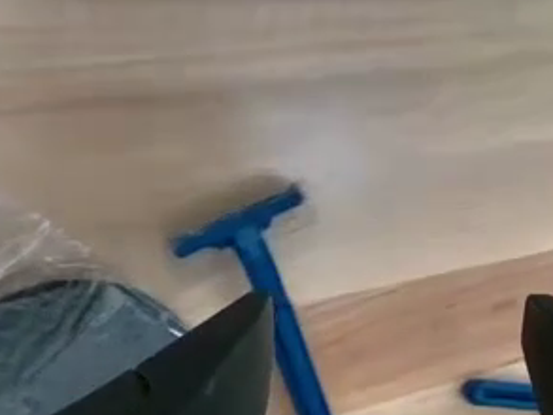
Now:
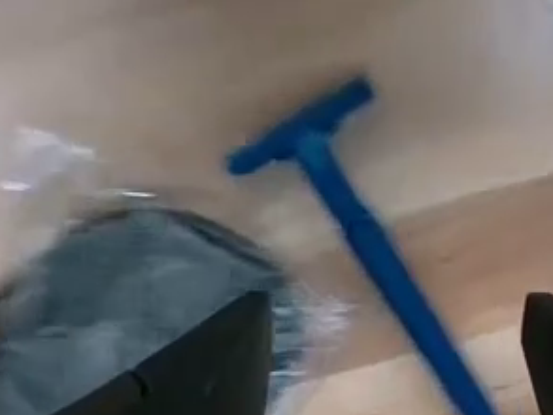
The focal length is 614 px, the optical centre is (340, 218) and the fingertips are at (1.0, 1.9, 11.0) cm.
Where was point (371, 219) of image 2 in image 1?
[288, 304]
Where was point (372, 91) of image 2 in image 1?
[302, 198]
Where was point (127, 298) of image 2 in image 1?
[56, 363]
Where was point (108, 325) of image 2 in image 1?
[27, 391]
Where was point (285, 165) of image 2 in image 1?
[222, 252]
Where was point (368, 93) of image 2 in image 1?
[300, 199]
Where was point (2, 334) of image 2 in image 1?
out of view
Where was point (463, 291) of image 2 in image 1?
[340, 373]
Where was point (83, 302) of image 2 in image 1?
[6, 367]
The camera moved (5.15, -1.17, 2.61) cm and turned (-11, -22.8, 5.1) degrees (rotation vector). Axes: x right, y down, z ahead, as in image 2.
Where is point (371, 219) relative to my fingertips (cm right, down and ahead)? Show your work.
Same point in image 1: (288, 304)
Lens distortion: small
With the camera's turn undone = (288, 304) rotated by (11, 22.8, -5.1) degrees = (542, 178)
Shift in x = 542 - 371 = 171 px
Pixels from centre = 542 - 340 = 202 px
Depth = (focal length * move right - pixels from centre * move ahead) / shift = (614 * 5.15 - 202 * 2.61) / 171 = (3162.1 - 527.22) / 171 = 2634.88 / 171 = 15.4 cm
Right of the camera = (x - centre x) * depth / focal length = (371 - 340) * 15.4 / 614 = 0.8 cm
Down from the camera = (y - centre y) * depth / focal length = (219 - 218) * 15.4 / 614 = 0.0 cm
Offset = (right, down, depth) - fingertips = (0.8, 0.0, 15.4) - (1.0, 1.9, 11.0) = (-0.2, -1.9, 4.4) cm
Would the fingertips close on that exact spot? no
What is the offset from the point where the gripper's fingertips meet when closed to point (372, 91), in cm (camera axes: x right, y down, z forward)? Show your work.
Same point in image 1: (302, 198)
Lens distortion: small
With the camera's turn undone = (302, 198) rotated by (11, 22.8, -5.1) degrees = (550, 64)
Shift in x = 550 - 372 = 178 px
Pixels from centre = 550 - 340 = 210 px
Depth = (focal length * move right - pixels from centre * move ahead) / shift = (614 * 5.15 - 210 * 2.61) / 178 = (3162.1 - 548.1) / 178 = 2614 / 178 = 14.7 cm
Right of the camera = (x - centre x) * depth / focal length = (372 - 340) * 14.7 / 614 = 0.8 cm
Down from the camera = (y - centre y) * depth / focal length = (91 - 218) * 14.7 / 614 = -3.0 cm
Offset = (right, down, depth) - fingertips = (0.8, -3.0, 14.7) - (1.0, 1.9, 11.0) = (-0.2, -4.9, 3.7) cm
Would the fingertips close on that exact spot? no
